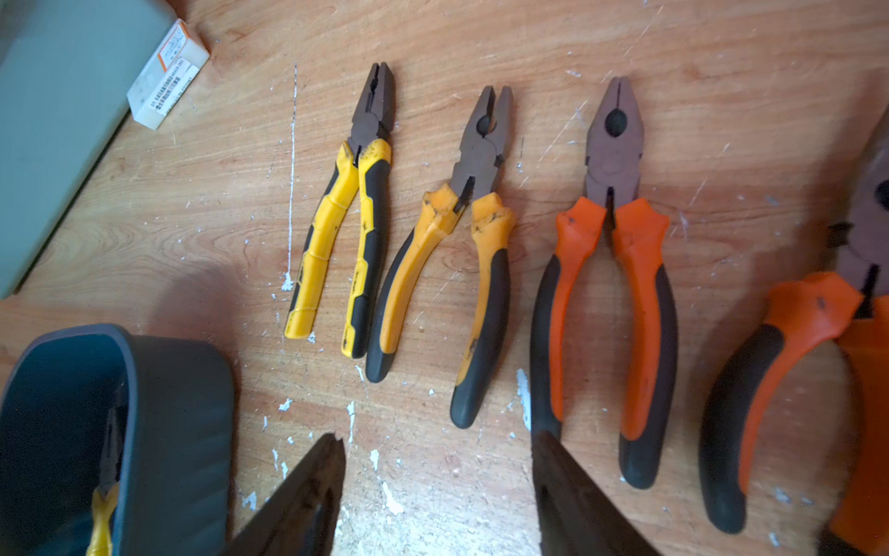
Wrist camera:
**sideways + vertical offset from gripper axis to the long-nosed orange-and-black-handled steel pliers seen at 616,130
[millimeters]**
It's 83 millimeters right and 78 millimeters up.

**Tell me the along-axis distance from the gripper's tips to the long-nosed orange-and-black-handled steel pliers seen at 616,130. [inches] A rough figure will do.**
Roughly 4 inches ahead of the tips.

